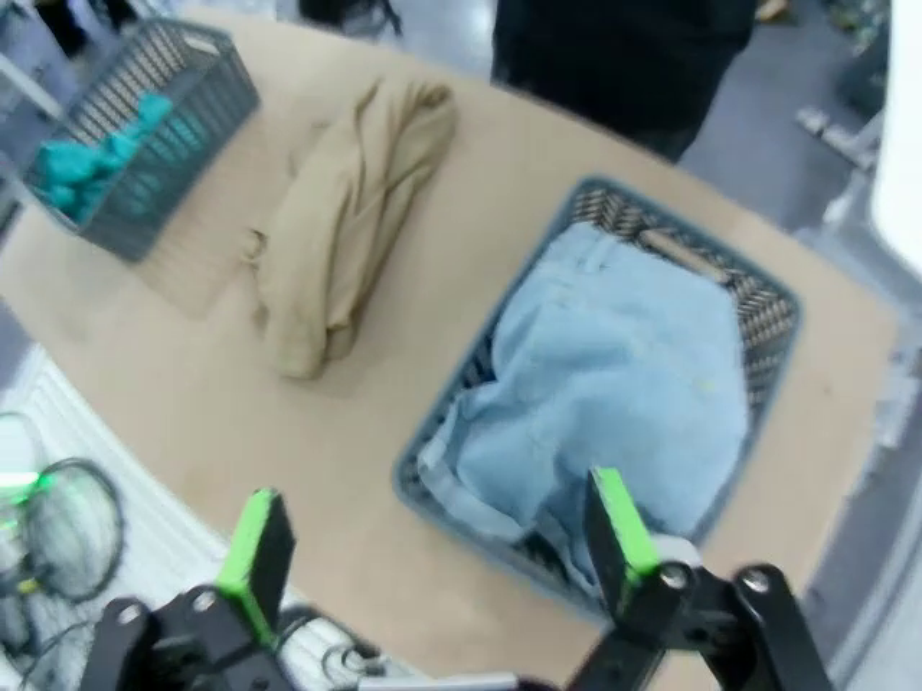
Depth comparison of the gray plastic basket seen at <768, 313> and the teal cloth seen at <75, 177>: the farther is the teal cloth.
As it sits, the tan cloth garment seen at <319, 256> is 67 mm tall.
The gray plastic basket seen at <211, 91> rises 120 mm from the tabletop.
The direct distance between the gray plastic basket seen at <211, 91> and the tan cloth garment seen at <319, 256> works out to 274 mm.
